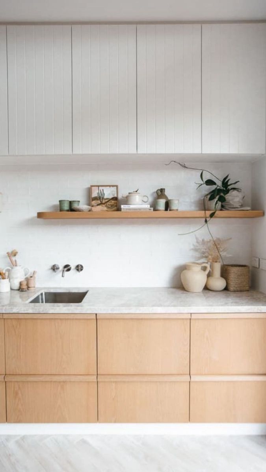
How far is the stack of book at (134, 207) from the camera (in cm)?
225.2
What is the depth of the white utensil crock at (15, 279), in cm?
240.4
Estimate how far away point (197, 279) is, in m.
2.266
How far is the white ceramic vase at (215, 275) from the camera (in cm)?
232.6
